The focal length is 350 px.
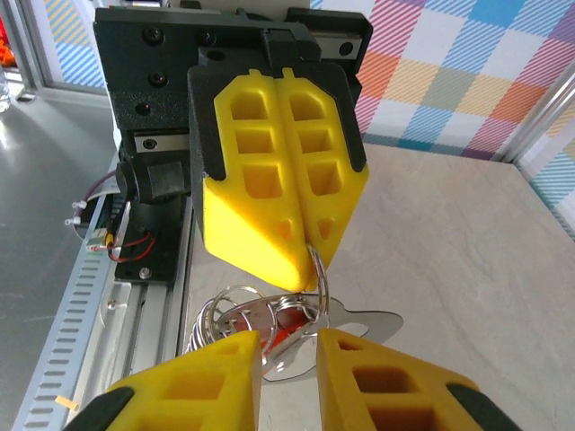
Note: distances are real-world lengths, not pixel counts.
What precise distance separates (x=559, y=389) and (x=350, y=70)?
0.528 m

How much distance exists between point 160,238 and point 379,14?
0.517m

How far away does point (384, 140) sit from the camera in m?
0.811

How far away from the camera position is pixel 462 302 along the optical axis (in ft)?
1.679

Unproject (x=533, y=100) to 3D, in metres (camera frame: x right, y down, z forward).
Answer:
(0.543, -0.254, 0.760)

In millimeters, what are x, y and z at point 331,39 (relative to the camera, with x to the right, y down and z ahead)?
(19, -70, 138)

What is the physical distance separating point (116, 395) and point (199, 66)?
89 mm

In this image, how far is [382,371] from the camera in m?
0.071

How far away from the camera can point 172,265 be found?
0.437 metres

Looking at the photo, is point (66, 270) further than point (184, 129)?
Yes

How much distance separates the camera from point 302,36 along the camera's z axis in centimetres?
12.0

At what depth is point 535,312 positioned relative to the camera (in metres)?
0.529

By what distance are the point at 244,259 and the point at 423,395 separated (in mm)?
60

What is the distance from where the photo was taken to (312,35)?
123mm

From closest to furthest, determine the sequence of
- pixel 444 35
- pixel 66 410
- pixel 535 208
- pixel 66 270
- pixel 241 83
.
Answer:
1. pixel 241 83
2. pixel 66 410
3. pixel 66 270
4. pixel 444 35
5. pixel 535 208

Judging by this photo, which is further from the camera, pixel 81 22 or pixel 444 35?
pixel 444 35

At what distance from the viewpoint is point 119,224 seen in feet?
1.547
